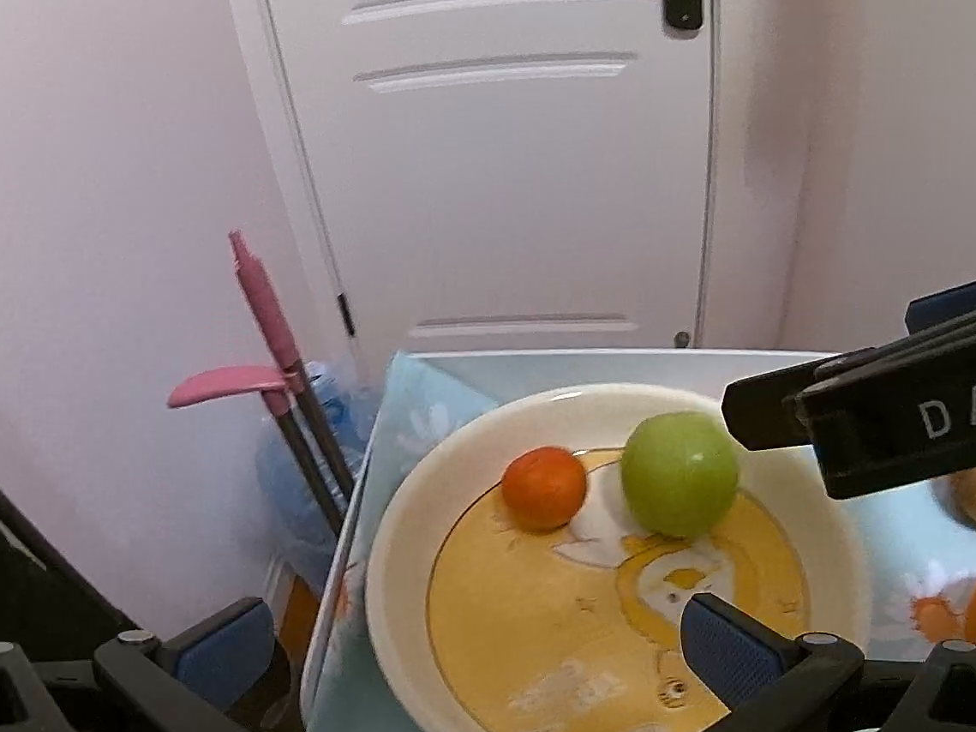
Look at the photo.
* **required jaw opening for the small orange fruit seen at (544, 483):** 3.7 centimeters
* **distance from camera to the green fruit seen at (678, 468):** 25.0 centimeters
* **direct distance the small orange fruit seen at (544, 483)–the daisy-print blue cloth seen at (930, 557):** 19.6 centimeters
